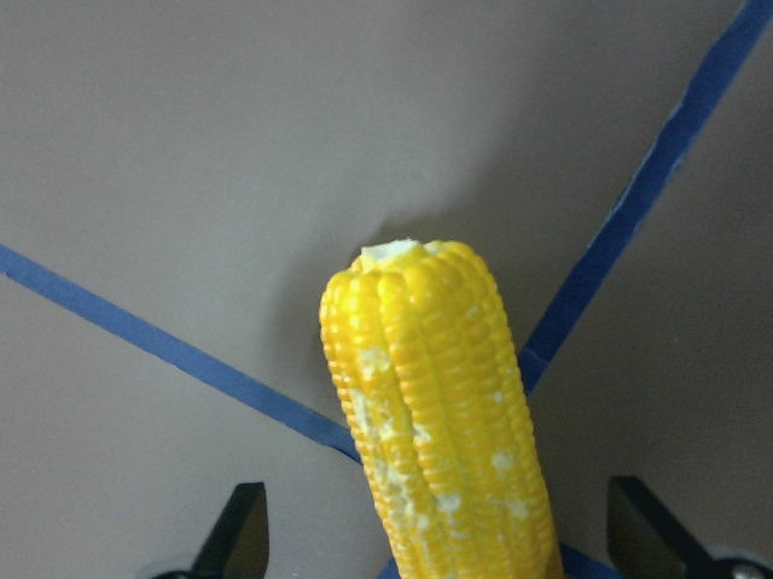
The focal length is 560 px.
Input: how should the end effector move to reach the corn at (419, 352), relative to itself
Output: Left by 0.2 in; up by 1.8 in; back by 1.0 in.
